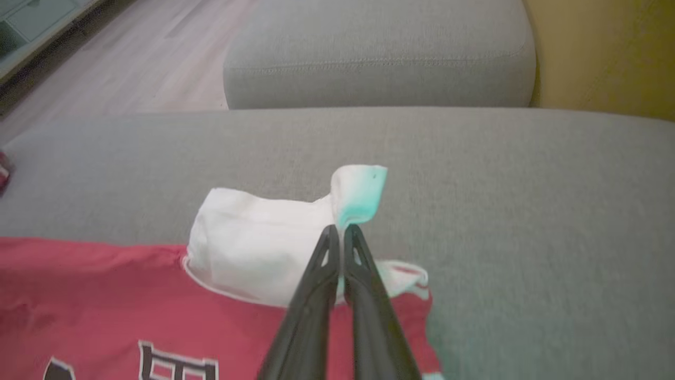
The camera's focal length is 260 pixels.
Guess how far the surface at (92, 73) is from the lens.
Approx. 155.2 centimetres.
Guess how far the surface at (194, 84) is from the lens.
Approx. 118.9 centimetres.
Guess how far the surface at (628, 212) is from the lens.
Approx. 19.1 centimetres.
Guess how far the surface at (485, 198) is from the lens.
Approx. 21.6 centimetres.
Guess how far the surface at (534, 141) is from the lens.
Approx. 24.3 centimetres.
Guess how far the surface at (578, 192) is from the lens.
Approx. 20.7 centimetres.
